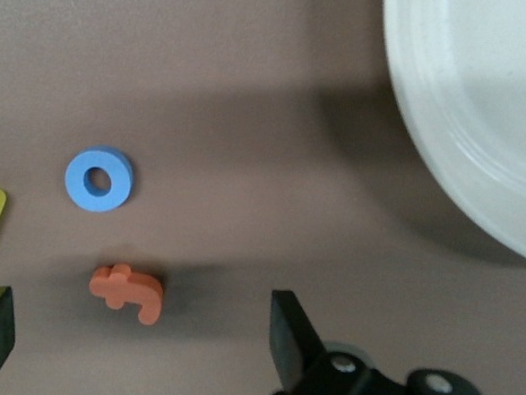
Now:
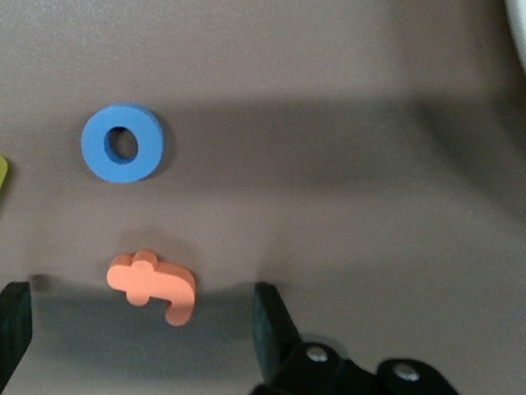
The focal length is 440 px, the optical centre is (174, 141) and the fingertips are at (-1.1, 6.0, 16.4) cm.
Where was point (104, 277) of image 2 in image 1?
[87, 285]
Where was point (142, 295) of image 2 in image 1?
[118, 301]
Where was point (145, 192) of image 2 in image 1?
[118, 216]
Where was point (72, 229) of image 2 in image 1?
[61, 246]
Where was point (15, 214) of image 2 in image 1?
[13, 235]
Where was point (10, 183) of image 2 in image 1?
[8, 211]
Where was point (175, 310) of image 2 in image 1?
[146, 312]
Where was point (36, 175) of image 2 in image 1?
[30, 204]
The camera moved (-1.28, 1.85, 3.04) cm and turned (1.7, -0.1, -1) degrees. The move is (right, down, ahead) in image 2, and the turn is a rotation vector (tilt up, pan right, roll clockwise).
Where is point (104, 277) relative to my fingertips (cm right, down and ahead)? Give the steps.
In image 1: (87, 285)
Lens distortion: small
Without the rotation = (87, 285) rotated by (-1.7, 0.1, 1) degrees = (84, 298)
Shift in y = 298 - 277 = 21 px
Pixels from centre = 298 - 141 = 157 px
Depth = (focal length * move down - pixels from centre * move ahead) / shift = (440 * 1.85 - 157 * 3.04) / 21 = (814 - 477.28) / 21 = 336.72 / 21 = 16.0 cm
Right of the camera = (x - centre x) * depth / focal length = (104 - 174) * 16.0 / 440 = -2.5 cm
Down from the camera = (y - centre y) * depth / focal length = (277 - 141) * 16.0 / 440 = 4.9 cm
From the fingertips = (right, down, depth) - fingertips = (-2.5, 4.9, 16.0) - (-1.1, 6.0, 16.4) = (-1.4, -1.1, -0.4) cm
Between the fingers? maybe
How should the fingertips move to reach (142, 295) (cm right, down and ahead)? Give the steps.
In image 1: (118, 301)
Lens distortion: small
Without the rotation = (118, 301) rotated by (-1.7, 0.1, 1) degrees = (115, 315)
Shift in x = 115 - 142 = -27 px
Pixels from centre = 115 - 174 = -59 px
Depth = (focal length * move right - pixels from centre * move ahead) / shift = (440 * (-1.28) - (-59) * 3.04) / (-27) = (-563.2 - (-179.36)) / (-27) = -383.84 / (-27) = 14.2 cm
Right of the camera = (x - centre x) * depth / focal length = (142 - 174) * 14.2 / 440 = -1.0 cm
Down from the camera = (y - centre y) * depth / focal length = (295 - 141) * 14.2 / 440 = 5.0 cm
From the fingertips = (right, down, depth) - fingertips = (-1.0, 5.0, 14.2) - (-1.1, 6.0, 16.4) = (0.1, -1.0, -2.2) cm
Between the fingers? maybe
